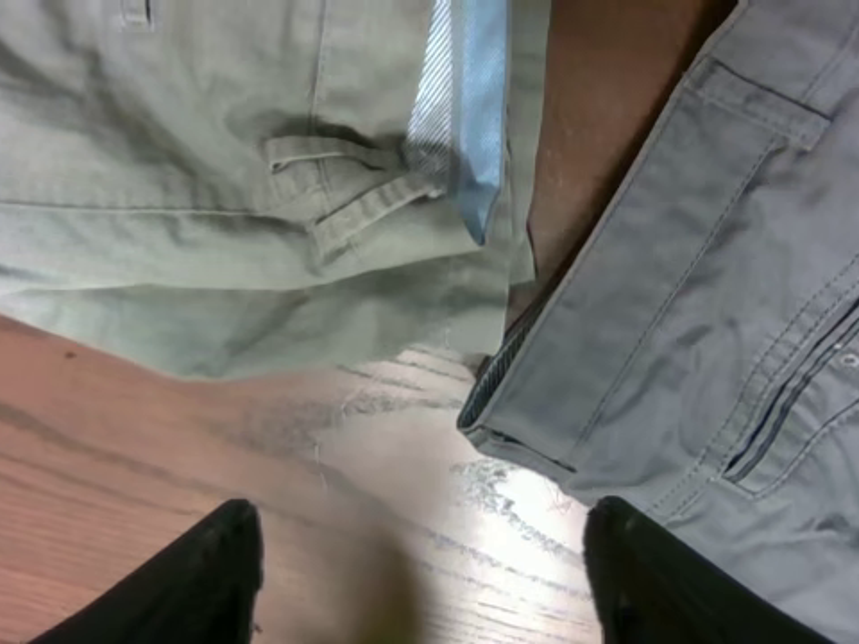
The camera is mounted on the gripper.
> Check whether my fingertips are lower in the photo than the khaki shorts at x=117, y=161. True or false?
True.
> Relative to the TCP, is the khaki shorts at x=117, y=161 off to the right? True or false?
false
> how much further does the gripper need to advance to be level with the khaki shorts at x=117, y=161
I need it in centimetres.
The khaki shorts at x=117, y=161: 13.0 centimetres.
